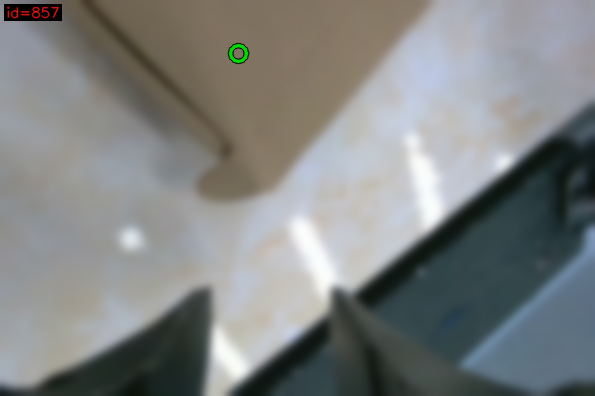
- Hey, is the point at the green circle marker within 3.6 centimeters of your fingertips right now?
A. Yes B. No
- B
